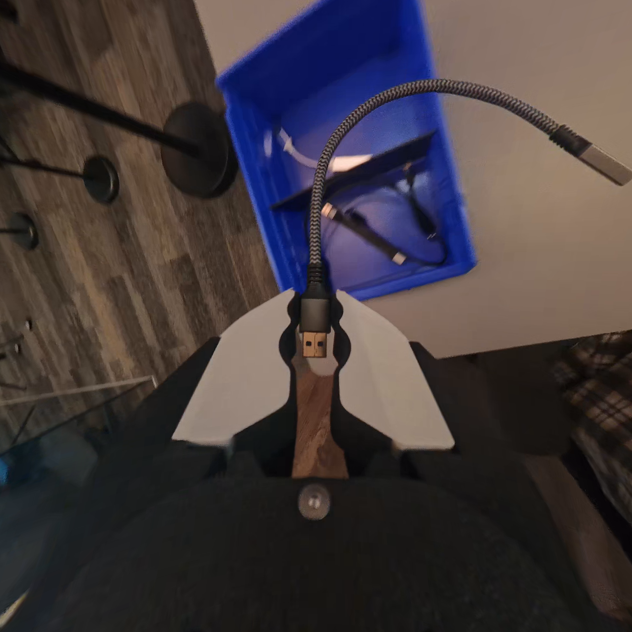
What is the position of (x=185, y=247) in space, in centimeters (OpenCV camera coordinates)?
(-69.0, -36.4, 143.4)

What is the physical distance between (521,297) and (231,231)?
1246 mm

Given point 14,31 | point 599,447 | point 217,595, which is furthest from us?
point 14,31

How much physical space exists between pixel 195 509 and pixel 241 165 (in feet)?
1.153

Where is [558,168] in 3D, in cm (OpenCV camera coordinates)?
(27.2, -16.6, 30.2)

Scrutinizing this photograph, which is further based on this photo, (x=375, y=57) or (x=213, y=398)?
(x=375, y=57)

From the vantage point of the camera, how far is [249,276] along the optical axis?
134.2 centimetres

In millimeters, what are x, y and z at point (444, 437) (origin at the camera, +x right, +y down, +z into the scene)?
(31, 29, 65)

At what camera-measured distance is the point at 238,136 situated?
1.040 feet

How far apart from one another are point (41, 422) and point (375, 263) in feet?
11.117

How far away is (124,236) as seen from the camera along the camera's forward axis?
5.117ft

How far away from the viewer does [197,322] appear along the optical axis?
153.6cm

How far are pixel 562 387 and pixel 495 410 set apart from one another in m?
0.177

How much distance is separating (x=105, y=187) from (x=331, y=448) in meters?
1.779

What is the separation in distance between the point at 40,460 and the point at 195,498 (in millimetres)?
2412

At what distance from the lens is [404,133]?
0.340m

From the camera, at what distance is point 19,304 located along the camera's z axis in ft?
6.881

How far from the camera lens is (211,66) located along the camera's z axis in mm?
1141

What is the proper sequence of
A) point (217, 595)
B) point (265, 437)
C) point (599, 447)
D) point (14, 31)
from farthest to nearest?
point (14, 31)
point (599, 447)
point (265, 437)
point (217, 595)

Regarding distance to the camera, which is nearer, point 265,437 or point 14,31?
point 265,437

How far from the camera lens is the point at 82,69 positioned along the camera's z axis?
1.365 meters

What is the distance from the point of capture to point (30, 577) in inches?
44.07

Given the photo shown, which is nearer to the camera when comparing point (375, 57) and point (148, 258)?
point (375, 57)
